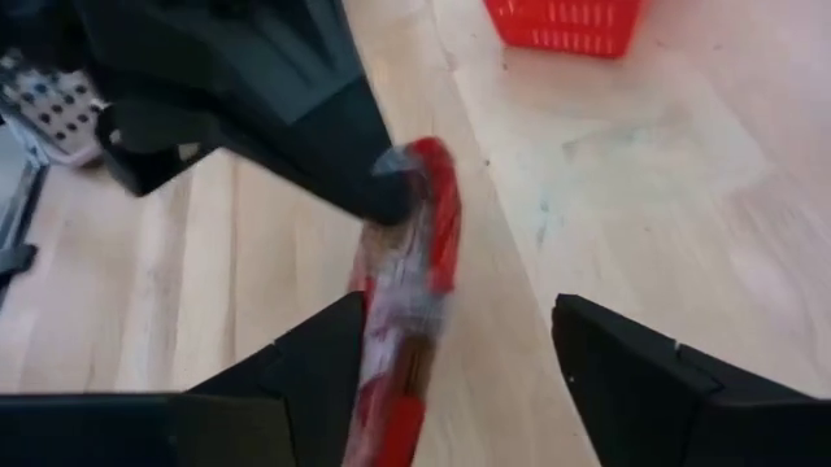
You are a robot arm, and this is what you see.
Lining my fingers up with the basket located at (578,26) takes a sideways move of 9.2 cm right.
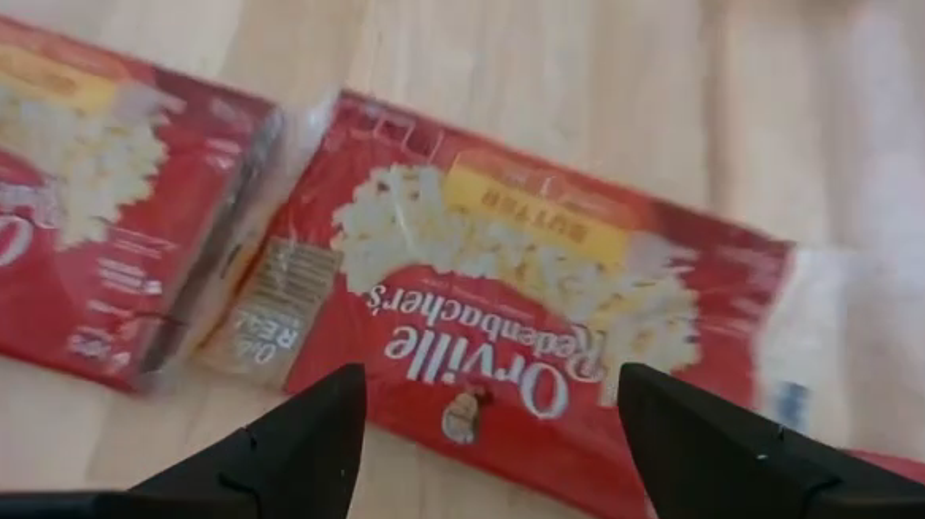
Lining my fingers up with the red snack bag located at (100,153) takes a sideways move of 11.9 cm left.
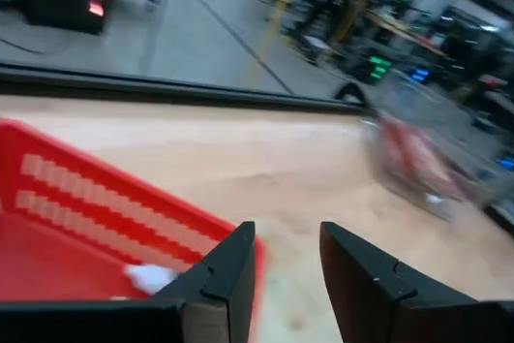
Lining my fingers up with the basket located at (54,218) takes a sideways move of 12.8 cm left.
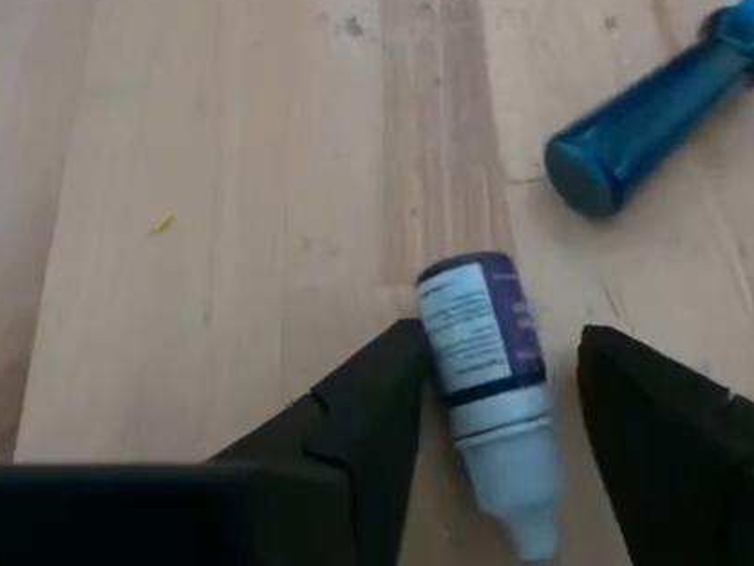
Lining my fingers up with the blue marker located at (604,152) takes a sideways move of 1.9 cm right.
